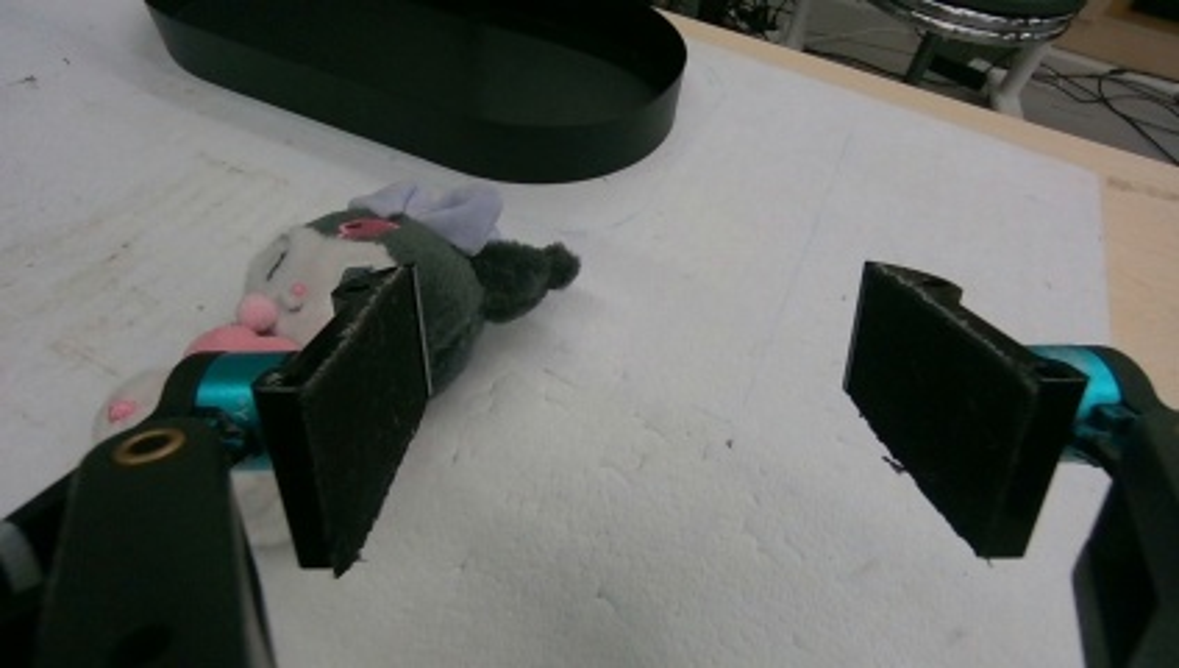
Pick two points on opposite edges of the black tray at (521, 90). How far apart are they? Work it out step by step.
Actual size ≈ 21.4 cm
Edge pixels: (237, 91), (677, 91)
Apparent size = 677 - 237 = 440 px
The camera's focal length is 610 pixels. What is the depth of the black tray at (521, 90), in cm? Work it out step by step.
Distance = focal length · actual size / apparent size = 610 · 21.4 / 440 = 29.7 cm
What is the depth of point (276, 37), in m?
0.333
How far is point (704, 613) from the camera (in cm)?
16.1
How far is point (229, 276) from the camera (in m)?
0.222
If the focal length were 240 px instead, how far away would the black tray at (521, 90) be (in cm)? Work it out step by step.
Distance = focal length · actual size / apparent size = 240 · 21.4 / 440 = 11.7 cm
